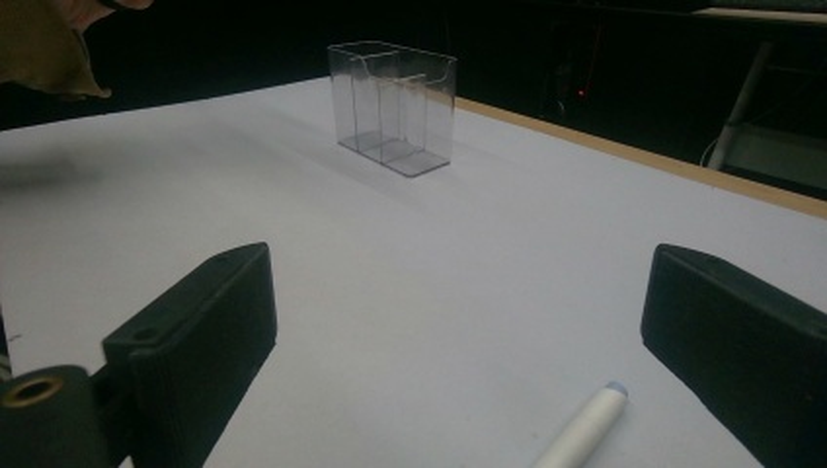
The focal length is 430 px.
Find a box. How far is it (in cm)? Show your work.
Location: (391, 80)
Edges: (386, 167), (393, 46)
Size in pixels = sqrt((393 - 386)^2 + (167 - 46)^2) = 121 px
Physical size: about 11.6 cm
Depth = focal length * physical size / size in pixels = 430 * 11.6 / 121 = 41.2 cm
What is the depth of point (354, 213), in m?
0.35
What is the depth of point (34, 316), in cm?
24.0
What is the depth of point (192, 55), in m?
1.12
